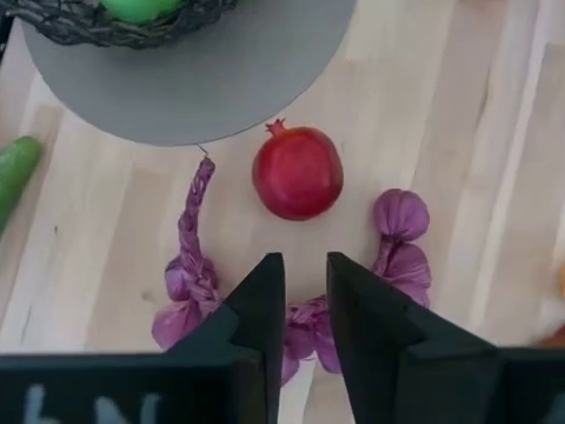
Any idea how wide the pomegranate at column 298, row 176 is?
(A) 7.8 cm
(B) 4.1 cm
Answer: (A) 7.8 cm
